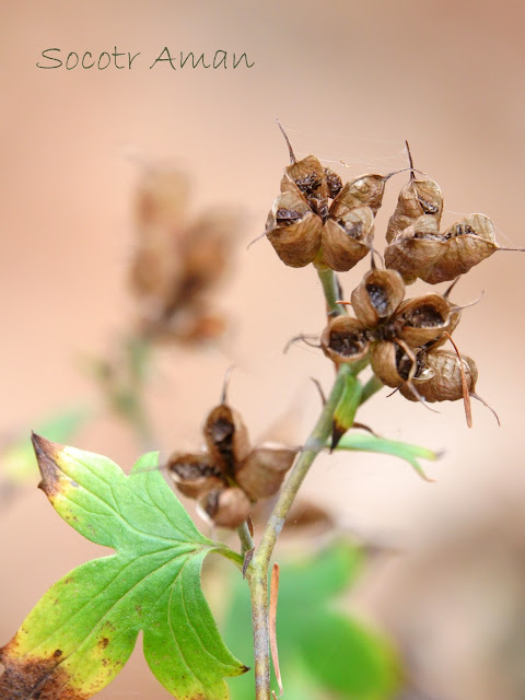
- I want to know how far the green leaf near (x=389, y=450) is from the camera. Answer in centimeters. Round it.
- Around 22 cm.
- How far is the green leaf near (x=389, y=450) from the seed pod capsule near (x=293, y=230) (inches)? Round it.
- Close to 2 in.
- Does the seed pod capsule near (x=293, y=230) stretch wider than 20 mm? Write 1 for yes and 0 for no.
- 0
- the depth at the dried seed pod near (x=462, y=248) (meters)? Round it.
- About 0.19 m from the camera.
